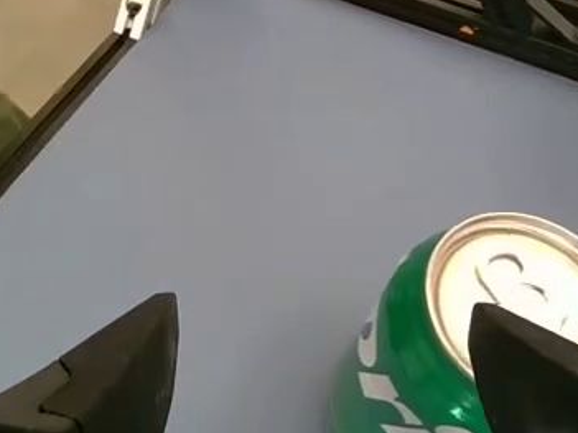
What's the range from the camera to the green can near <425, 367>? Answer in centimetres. I'd estimate 13.2cm.
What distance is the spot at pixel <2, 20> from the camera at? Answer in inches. Approximately 58.4in.
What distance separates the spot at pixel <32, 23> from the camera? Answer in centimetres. The depth is 149.1cm.
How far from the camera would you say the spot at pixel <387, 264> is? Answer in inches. Depth: 10.8in.
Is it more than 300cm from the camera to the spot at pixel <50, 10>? No.
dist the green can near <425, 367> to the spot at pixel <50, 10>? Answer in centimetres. My estimate is 169.9cm.
